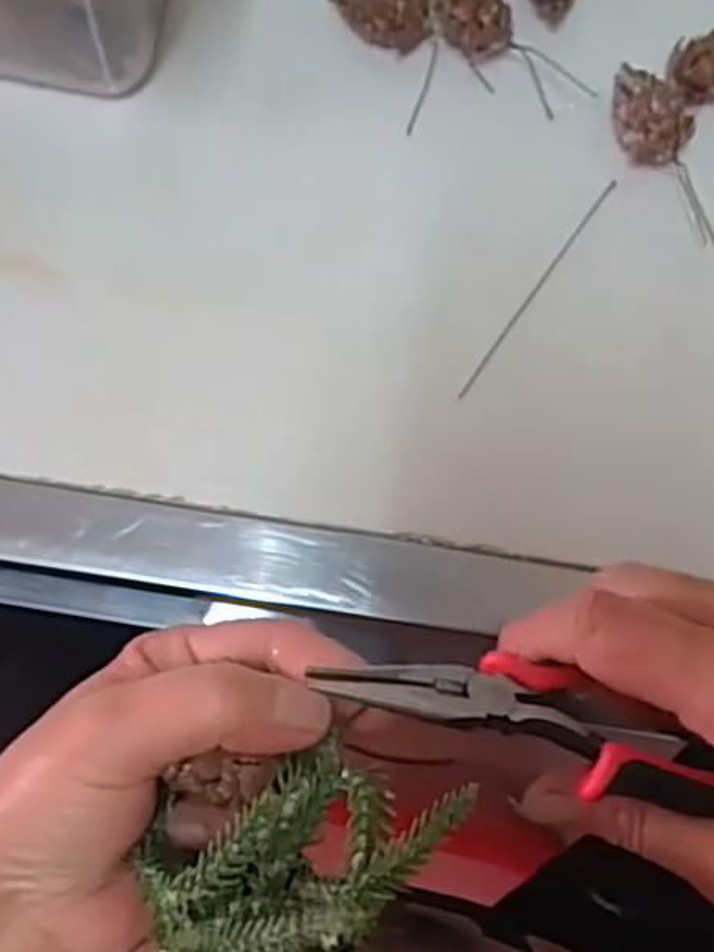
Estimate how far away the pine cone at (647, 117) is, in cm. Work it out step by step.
Opposite edges: (645, 70), (645, 169)
Actual span ≈ 3.6 cm
Apparent span = 169 - 70 = 99 px
Focal length ≈ 970 px
Depth = focal length * actual span / apparent span = 970 * 3.6 / 99 = 35.3 cm
